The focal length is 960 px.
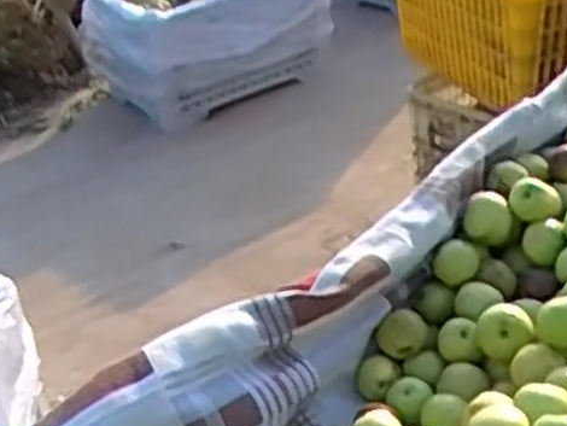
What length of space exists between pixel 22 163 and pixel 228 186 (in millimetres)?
330

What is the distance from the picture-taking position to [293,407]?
61.7 centimetres

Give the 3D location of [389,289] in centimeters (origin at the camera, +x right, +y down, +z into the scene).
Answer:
(7.4, 5.4, 68.1)

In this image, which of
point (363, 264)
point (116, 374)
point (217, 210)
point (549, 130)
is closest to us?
point (116, 374)

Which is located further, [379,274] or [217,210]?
[217,210]

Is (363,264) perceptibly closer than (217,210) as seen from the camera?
Yes

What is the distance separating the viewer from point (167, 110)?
5.689 feet

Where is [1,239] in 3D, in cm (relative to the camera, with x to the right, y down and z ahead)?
(-41.4, 3.9, 140.7)

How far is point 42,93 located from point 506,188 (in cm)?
127.0

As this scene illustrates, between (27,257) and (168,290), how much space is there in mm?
210

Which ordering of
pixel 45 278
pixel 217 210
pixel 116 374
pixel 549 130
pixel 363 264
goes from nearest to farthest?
pixel 116 374 < pixel 363 264 < pixel 549 130 < pixel 45 278 < pixel 217 210

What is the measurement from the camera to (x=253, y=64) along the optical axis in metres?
1.806

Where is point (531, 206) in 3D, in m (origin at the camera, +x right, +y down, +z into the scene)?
(0.180, -0.004, 0.706)

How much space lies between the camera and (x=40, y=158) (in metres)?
1.537

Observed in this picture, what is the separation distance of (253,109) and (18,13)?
531mm

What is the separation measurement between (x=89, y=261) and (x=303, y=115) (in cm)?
62.5

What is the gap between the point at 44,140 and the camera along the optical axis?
163.0 cm

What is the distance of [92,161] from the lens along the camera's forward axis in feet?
5.065

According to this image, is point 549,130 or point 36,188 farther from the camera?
point 36,188

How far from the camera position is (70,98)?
6.070 feet

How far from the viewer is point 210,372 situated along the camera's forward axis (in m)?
0.597

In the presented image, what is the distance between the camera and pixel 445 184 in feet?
2.314

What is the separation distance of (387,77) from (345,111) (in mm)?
132
